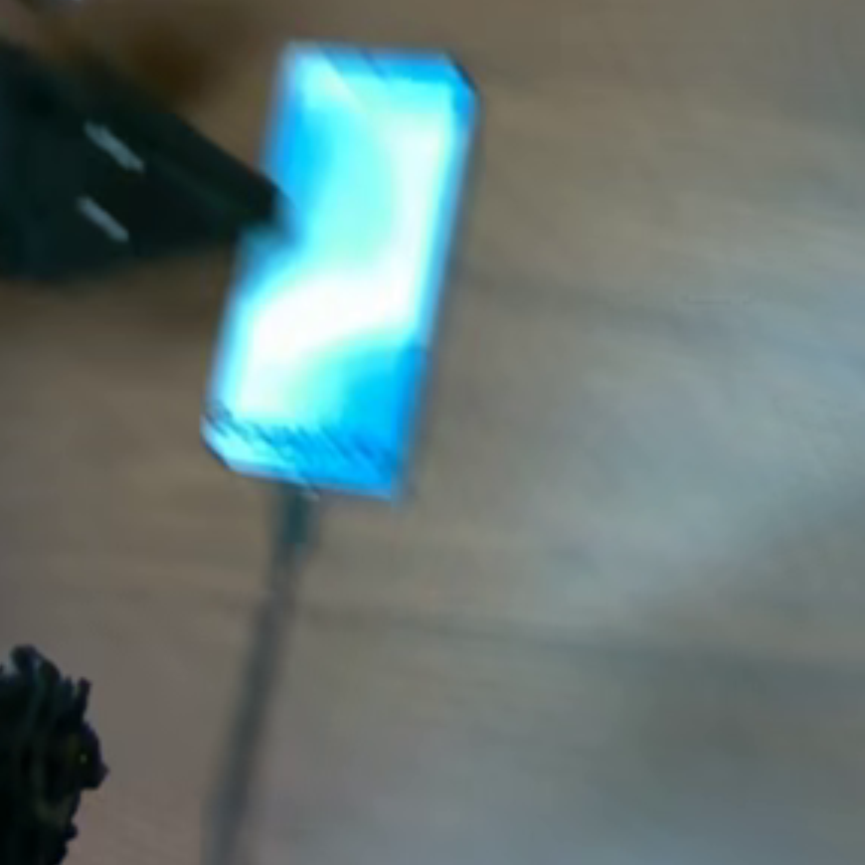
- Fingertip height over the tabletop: 9.1 in
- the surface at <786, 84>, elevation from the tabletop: 0.0 in
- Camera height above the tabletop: 12.9 in
